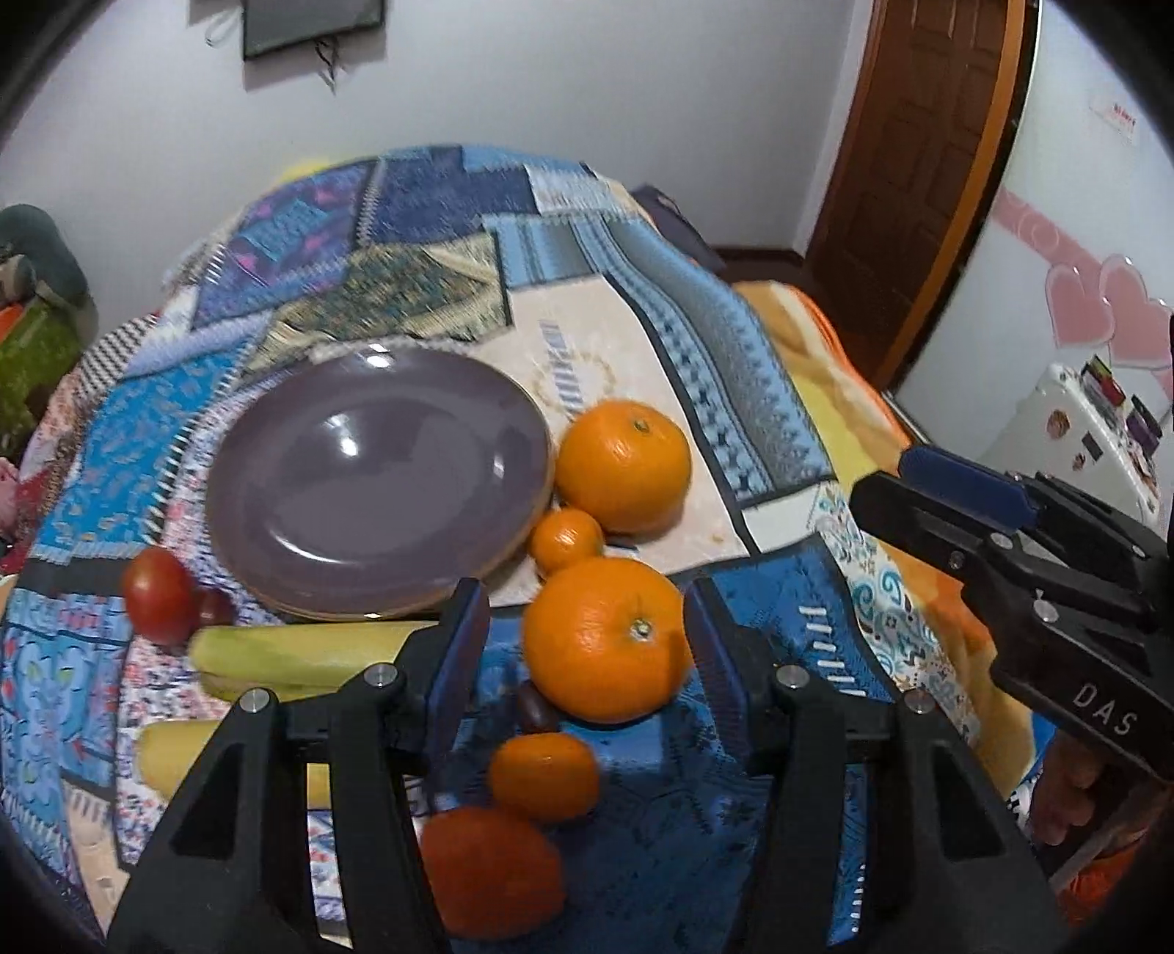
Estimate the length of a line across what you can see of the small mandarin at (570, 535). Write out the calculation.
Physical size ≈ 3.2 cm
Opposite edges: (529, 553), (598, 523)
Apparent size = √((598 - 529)² + (553 - 523)²) = 75 px
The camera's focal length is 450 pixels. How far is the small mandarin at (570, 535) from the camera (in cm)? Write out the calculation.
Depth = focal length · physical size / apparent size = 450 · 3.2 / 75 = 19.2 cm
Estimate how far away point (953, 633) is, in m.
0.181
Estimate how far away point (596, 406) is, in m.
0.218
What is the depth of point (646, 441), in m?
0.204
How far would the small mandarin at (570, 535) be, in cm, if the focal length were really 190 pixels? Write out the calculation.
Depth = focal length · physical size / apparent size = 190 · 3.2 / 75 = 8.1 cm
